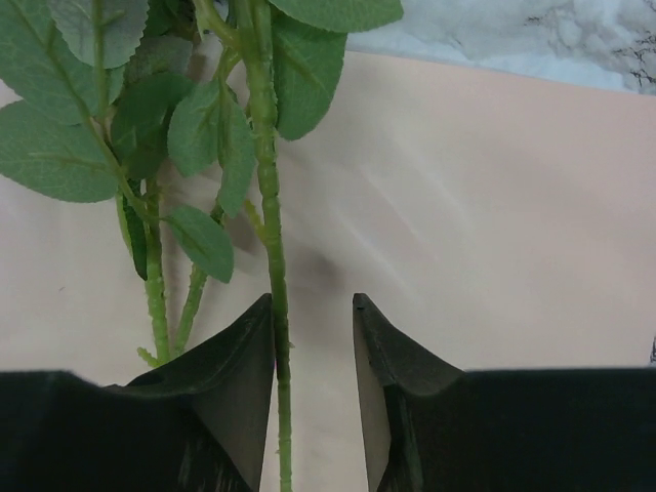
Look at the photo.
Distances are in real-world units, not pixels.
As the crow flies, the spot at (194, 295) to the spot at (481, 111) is 13.5cm.
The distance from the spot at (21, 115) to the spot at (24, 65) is 1.4cm.
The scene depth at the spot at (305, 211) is 16.4cm.
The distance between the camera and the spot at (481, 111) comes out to 16.2cm.
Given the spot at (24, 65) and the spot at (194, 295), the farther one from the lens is the spot at (194, 295).
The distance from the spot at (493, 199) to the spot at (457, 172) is 2.2cm.
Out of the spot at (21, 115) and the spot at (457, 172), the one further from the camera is the spot at (457, 172).
